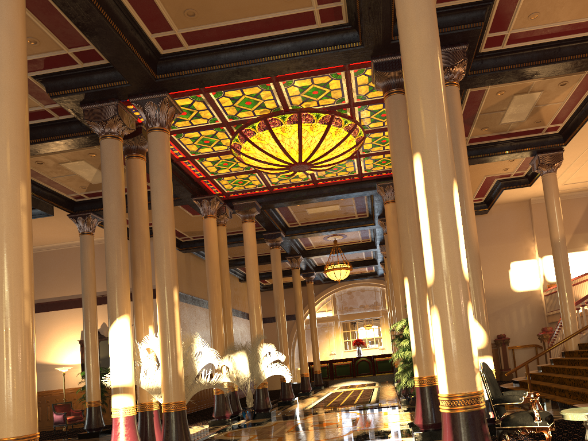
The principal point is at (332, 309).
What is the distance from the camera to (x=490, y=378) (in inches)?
230

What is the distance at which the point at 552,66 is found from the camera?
28.0 feet

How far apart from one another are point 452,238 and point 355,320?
25486 millimetres

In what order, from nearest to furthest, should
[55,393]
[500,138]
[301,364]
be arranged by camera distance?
[500,138], [55,393], [301,364]

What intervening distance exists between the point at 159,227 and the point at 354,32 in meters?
4.19

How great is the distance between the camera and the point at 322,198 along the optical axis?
46.6 feet

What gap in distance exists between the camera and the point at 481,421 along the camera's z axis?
13.0 ft

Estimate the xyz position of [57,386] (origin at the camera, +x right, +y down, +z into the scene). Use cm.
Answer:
(-923, 258, 1678)

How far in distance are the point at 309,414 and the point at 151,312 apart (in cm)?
537

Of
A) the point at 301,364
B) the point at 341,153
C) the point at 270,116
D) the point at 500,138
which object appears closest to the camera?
the point at 270,116

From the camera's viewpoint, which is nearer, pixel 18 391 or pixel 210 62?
pixel 18 391

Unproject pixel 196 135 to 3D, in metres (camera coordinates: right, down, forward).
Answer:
(-2.86, -3.57, 10.28)

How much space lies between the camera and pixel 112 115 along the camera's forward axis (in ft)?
26.7

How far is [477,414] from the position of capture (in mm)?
3967

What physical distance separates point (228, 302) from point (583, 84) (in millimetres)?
9631

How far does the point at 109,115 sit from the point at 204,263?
1287 cm

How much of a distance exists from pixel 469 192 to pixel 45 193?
33.6 ft

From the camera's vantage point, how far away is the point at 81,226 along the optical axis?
1331 centimetres

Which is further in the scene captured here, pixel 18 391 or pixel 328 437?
pixel 328 437

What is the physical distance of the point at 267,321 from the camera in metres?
30.1

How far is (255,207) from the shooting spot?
13.7m

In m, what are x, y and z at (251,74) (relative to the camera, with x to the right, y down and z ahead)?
(-1.34, -3.70, 7.87)
